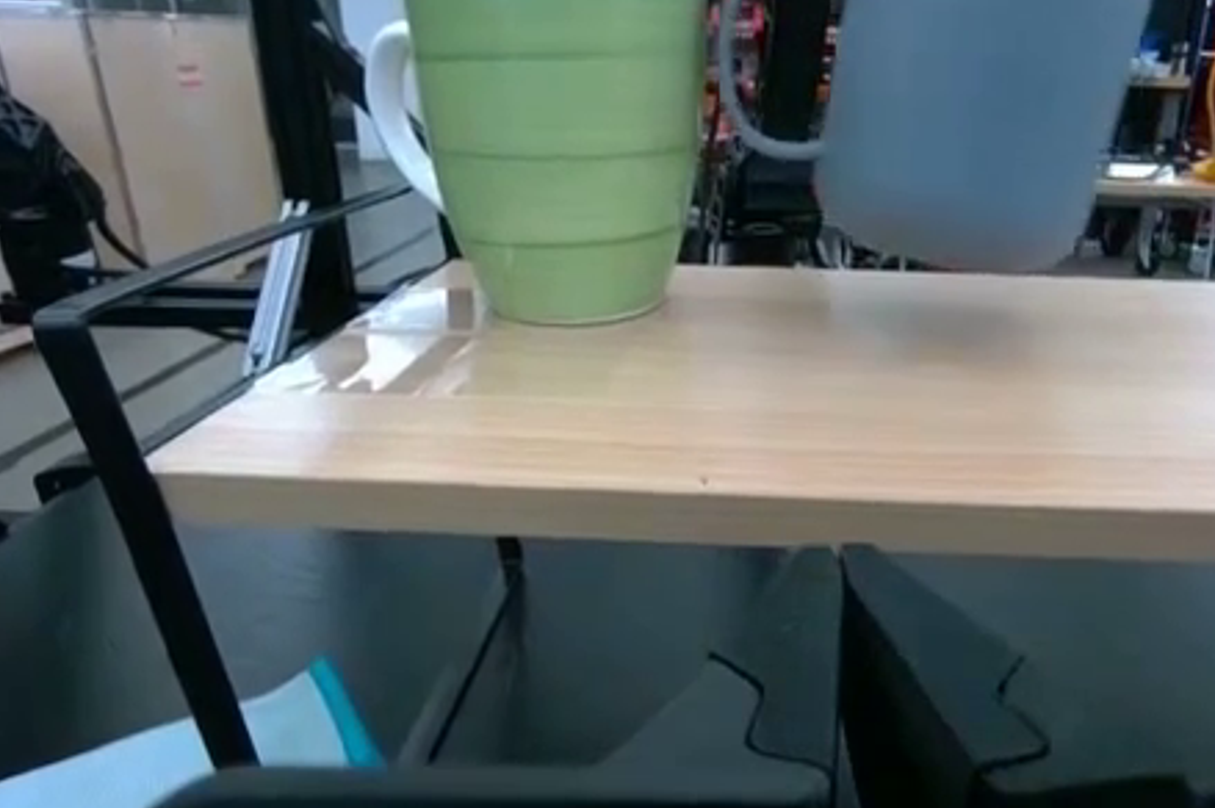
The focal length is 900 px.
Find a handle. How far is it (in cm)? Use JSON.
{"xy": [383, 53], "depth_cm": 29.5}
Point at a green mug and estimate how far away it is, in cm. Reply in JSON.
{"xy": [549, 37], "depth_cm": 23.9}
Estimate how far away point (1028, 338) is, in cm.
28.2
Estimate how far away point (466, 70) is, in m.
0.247
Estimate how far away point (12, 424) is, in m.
2.591
